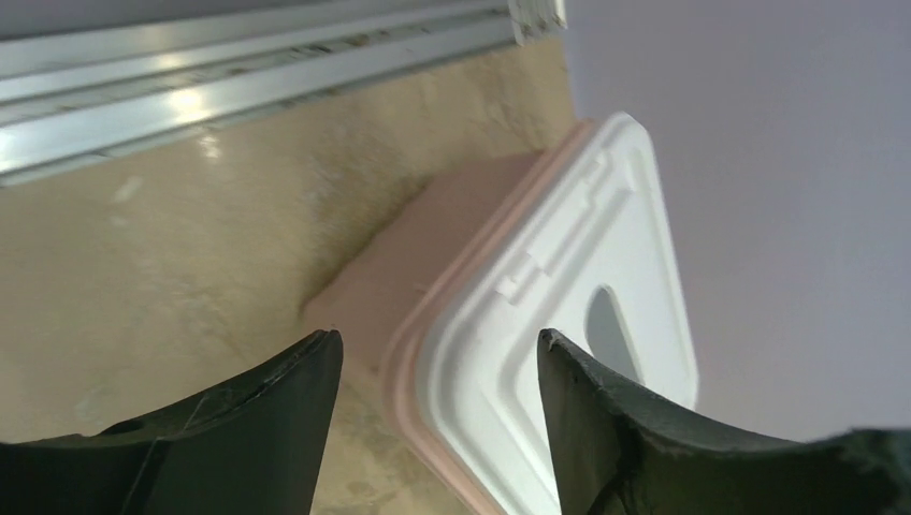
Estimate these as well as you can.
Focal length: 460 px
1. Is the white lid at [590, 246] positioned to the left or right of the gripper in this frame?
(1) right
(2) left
1
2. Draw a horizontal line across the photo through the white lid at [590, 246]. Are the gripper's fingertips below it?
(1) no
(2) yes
2
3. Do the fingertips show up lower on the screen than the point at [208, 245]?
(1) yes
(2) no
1
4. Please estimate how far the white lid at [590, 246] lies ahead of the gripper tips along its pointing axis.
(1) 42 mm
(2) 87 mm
2
